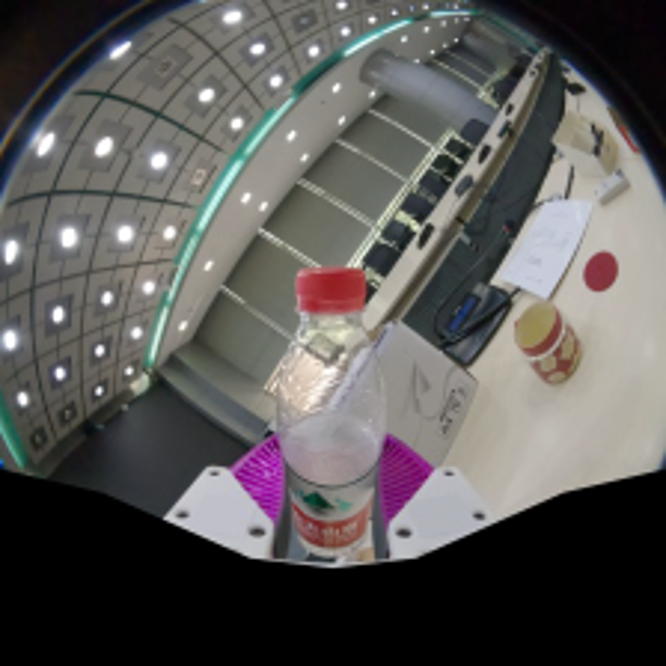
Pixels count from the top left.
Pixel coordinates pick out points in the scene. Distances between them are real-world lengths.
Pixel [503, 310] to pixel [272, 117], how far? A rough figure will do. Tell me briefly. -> roughly 352 cm
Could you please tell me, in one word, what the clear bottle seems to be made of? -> Plastic
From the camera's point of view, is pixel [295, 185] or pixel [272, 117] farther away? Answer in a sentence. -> Pixel [295, 185], it's more distant.
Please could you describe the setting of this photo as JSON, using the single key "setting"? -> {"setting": "conference room"}
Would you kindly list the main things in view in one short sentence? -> I can see a bottle with a red cap, a patterned cup, some paper, a flat red disc, a row of dark chairs and many ceiling lights.
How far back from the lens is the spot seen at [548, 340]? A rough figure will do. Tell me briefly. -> Looks like 23 cm.
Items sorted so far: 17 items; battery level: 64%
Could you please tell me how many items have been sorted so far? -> So far, 17 items have been sorted.
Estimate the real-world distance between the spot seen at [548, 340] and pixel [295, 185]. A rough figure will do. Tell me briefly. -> Looks like 558 cm.
